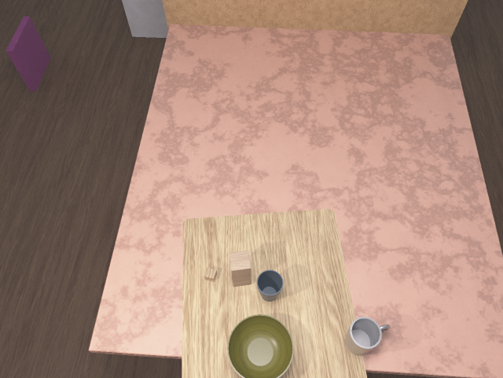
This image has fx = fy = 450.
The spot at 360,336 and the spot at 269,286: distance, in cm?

26

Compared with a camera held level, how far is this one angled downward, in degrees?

58

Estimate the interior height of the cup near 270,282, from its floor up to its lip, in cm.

8

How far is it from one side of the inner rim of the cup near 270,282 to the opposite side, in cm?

6

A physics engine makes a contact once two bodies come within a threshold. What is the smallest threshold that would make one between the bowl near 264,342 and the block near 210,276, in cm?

14

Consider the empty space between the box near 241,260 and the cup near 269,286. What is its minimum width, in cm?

2

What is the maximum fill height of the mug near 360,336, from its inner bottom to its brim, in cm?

9

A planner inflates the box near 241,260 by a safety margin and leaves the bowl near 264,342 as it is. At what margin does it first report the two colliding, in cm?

10

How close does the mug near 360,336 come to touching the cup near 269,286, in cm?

18

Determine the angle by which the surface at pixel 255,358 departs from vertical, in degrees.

90

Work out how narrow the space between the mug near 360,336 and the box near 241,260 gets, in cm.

27

